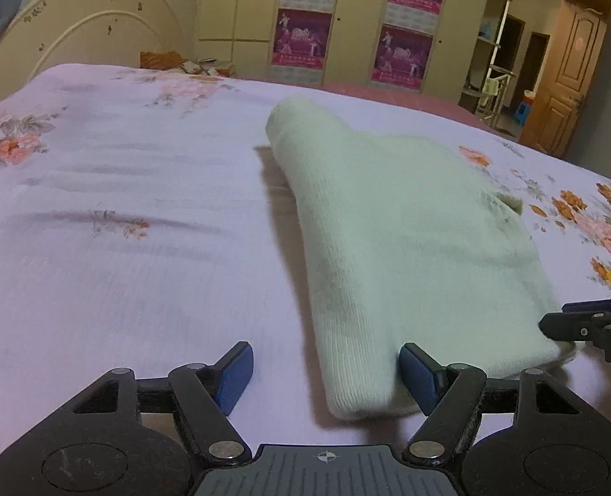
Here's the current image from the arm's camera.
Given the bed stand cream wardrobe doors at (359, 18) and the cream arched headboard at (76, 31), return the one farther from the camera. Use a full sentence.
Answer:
Between the bed stand cream wardrobe doors at (359, 18) and the cream arched headboard at (76, 31), the one lying at greater depth is the bed stand cream wardrobe doors.
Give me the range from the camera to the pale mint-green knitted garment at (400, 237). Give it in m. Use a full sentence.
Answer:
The z-distance from the camera to the pale mint-green knitted garment at (400, 237) is 0.20 metres.
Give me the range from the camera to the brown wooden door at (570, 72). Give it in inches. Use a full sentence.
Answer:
The depth of the brown wooden door at (570, 72) is 82 inches.
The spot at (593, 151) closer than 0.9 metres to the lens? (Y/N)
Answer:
N.
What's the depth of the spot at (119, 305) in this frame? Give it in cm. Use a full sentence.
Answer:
Relative to the camera, the spot at (119, 305) sits at a depth of 18 centimetres.
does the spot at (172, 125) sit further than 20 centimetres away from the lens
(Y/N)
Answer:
Y.
